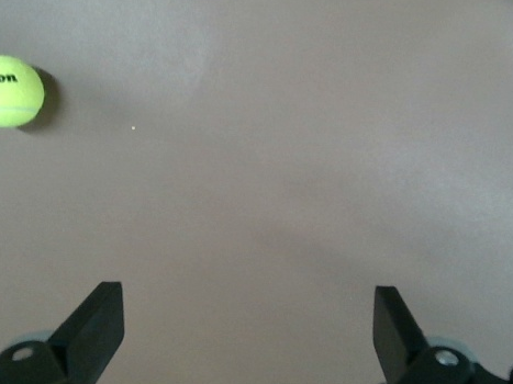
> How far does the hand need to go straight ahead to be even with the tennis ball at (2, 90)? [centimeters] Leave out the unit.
23.3
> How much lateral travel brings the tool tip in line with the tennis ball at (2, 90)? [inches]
left by 9.5
